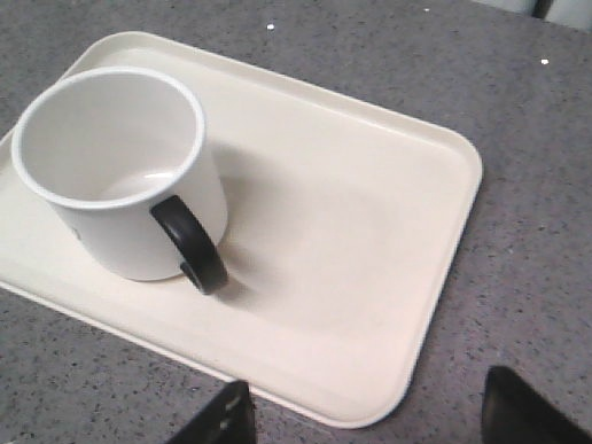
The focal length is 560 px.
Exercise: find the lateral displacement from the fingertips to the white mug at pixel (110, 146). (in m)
0.151 m left
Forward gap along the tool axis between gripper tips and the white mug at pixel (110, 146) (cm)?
23.3 cm
